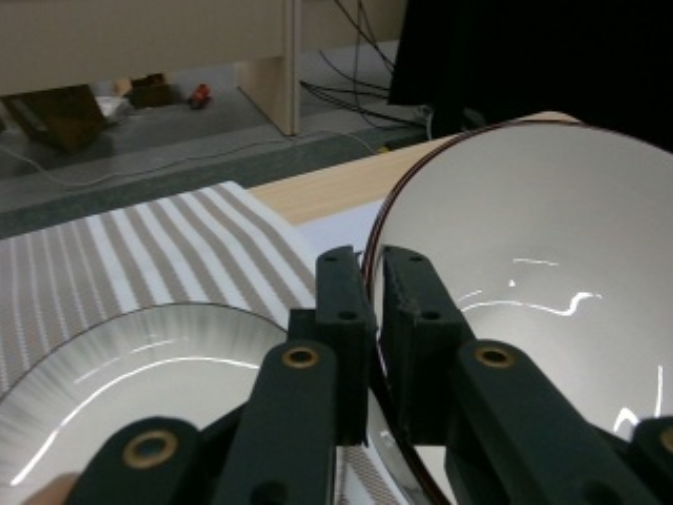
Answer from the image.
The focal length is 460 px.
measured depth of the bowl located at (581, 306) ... 5.7 in
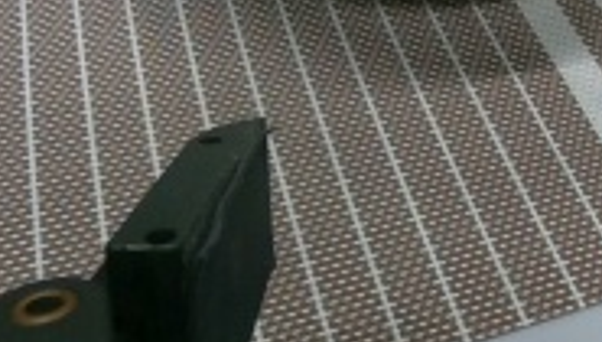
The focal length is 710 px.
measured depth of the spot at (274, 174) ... 6.4 in
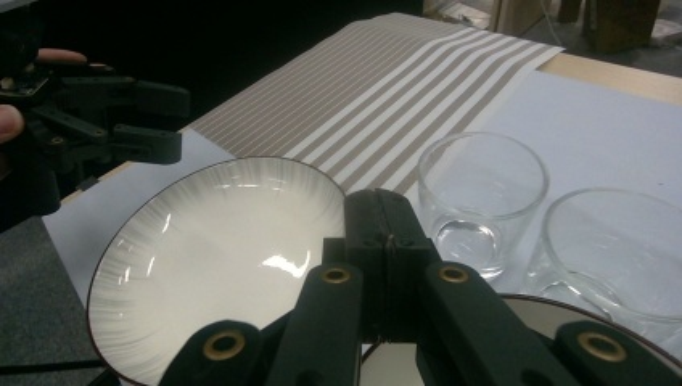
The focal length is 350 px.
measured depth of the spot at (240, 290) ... 10.3 in
